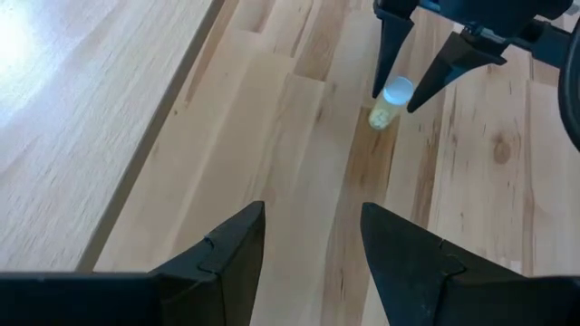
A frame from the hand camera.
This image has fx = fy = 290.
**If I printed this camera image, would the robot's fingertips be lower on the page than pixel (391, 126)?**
Yes.

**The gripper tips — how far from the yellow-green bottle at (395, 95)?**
Right now, the yellow-green bottle at (395, 95) is 19.0 cm from the gripper tips.

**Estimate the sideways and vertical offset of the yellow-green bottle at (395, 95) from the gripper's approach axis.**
Aligning the claw with the yellow-green bottle at (395, 95) in the end effector's frame takes 8.2 cm to the right and 2.5 cm up.

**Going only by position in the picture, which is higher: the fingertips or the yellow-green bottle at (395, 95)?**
In the picture, the yellow-green bottle at (395, 95) appears higher than the fingertips.

